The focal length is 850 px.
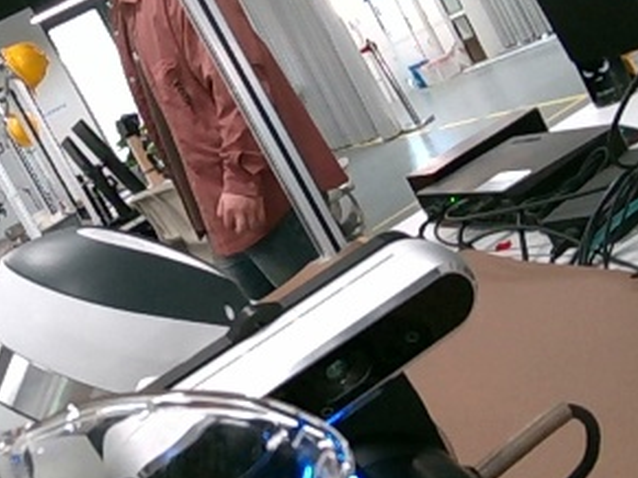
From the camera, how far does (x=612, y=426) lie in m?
0.578

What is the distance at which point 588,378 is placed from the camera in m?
0.648

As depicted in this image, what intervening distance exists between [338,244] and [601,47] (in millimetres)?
510

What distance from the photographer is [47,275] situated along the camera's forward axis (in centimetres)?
29.2

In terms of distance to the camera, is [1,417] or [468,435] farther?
[468,435]

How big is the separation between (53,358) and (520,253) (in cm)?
76.4

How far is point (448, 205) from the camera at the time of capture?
1.188 metres

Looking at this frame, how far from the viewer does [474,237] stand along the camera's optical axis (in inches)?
42.06

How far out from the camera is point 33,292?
0.950 feet

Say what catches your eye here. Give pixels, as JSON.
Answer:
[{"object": "red shirt", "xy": [191, 104]}]

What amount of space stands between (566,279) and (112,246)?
0.613 metres

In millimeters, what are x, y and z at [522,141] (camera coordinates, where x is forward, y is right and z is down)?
(1259, 294, -144)

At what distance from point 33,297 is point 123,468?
0.168 metres

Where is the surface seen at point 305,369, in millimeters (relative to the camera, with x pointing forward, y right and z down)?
(208, -4, 31)

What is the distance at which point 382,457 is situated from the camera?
225 mm

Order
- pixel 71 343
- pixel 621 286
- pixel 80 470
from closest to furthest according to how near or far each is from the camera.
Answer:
pixel 80 470, pixel 71 343, pixel 621 286

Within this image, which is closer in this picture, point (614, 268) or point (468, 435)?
point (468, 435)

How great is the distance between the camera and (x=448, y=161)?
4.364 feet
